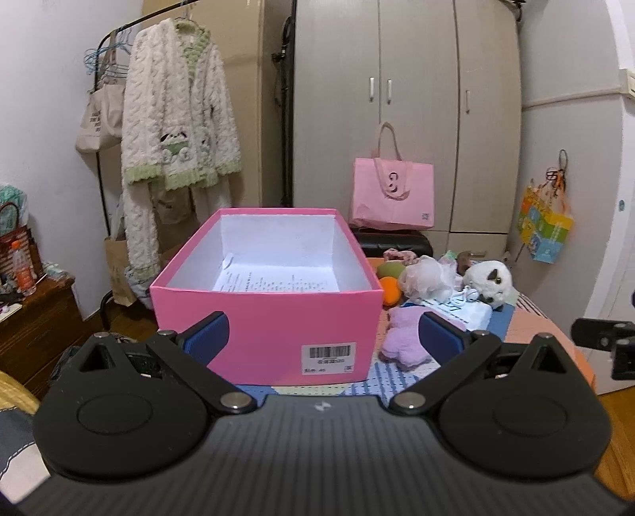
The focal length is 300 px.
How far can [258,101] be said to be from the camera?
1192 mm

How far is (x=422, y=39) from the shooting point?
38.31 inches

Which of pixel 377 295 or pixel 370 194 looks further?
pixel 370 194

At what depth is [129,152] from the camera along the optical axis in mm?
735

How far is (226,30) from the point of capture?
1067 mm

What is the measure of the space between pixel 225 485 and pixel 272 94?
1.49 meters

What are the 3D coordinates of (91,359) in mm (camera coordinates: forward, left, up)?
(67, 72, -36)

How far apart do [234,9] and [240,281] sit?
1.33 metres

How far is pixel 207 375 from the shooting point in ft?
0.23

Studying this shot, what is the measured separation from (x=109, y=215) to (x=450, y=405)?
1.63m

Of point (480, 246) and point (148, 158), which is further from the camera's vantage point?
point (480, 246)

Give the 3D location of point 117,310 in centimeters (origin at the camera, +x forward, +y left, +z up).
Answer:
(132.1, 111.7, -36.4)

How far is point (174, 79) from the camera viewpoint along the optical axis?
81.2cm

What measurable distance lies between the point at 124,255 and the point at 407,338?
129.8 cm

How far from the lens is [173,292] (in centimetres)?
22.7

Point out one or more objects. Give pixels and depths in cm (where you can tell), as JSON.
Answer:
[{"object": "orange plush", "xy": [390, 290]}, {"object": "white round plush", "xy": [491, 283], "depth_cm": 37.9}, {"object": "purple plush", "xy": [404, 334], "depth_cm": 32.4}, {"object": "white mesh puff", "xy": [426, 278]}, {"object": "open pink box", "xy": [274, 326], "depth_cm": 23.9}, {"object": "wooden cabinet", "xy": [35, 330]}]

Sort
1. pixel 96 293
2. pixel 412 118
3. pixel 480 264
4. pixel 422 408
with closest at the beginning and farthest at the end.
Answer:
pixel 422 408, pixel 480 264, pixel 412 118, pixel 96 293

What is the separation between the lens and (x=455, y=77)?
1023mm
